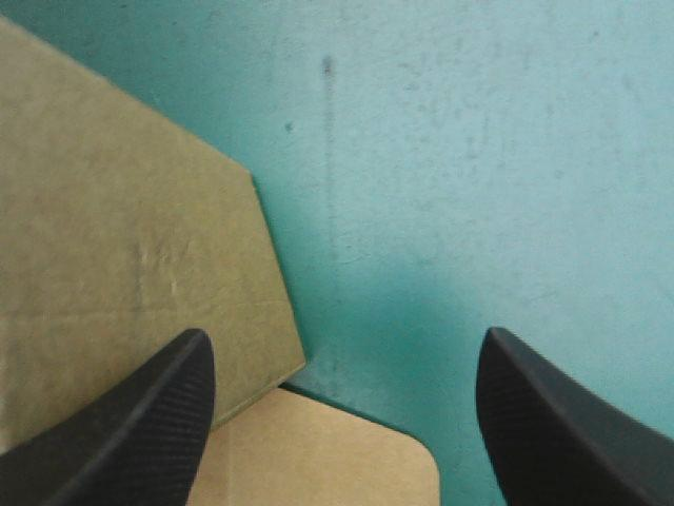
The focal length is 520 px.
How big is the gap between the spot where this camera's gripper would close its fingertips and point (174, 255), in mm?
64

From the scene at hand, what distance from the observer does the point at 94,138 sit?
5.20 inches

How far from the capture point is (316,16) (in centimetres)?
27.5

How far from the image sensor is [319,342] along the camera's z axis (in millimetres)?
258

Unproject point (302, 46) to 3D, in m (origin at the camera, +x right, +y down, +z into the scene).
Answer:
(-0.018, -0.095, 0.275)

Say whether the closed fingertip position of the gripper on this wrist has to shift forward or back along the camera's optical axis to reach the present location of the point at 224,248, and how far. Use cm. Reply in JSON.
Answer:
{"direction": "forward", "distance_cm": 7.4}

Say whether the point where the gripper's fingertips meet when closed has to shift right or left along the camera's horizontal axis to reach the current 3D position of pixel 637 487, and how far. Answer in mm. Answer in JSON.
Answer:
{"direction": "right", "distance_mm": 34}

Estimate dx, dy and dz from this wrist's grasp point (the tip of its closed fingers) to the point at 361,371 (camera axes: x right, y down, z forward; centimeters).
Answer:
(1.1, 3.8, 13.1)

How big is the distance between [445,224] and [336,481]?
0.134m

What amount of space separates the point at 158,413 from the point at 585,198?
0.223 metres

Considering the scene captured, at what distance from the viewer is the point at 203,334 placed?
0.377ft

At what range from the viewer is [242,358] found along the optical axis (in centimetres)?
18.1

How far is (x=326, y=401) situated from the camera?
25.4 centimetres

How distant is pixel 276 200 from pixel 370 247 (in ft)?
0.177

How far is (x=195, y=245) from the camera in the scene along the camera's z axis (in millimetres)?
171

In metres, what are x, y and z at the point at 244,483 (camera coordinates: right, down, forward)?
(-0.044, 0.123, 0.253)

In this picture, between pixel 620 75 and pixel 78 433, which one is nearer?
pixel 78 433

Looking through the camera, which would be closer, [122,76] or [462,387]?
[462,387]

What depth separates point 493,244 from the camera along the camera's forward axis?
25.3 centimetres

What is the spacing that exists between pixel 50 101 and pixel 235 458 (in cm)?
19.5

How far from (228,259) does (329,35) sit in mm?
142

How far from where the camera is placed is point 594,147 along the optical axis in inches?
9.90

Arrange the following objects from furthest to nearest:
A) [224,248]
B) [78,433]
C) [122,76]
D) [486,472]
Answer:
1. [122,76]
2. [486,472]
3. [224,248]
4. [78,433]

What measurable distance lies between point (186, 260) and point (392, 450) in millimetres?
147

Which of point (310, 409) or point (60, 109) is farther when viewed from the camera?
point (310, 409)

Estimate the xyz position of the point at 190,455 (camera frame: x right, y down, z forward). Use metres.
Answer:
(-0.030, 0.046, 0.106)

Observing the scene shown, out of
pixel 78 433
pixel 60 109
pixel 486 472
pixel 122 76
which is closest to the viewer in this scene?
pixel 78 433
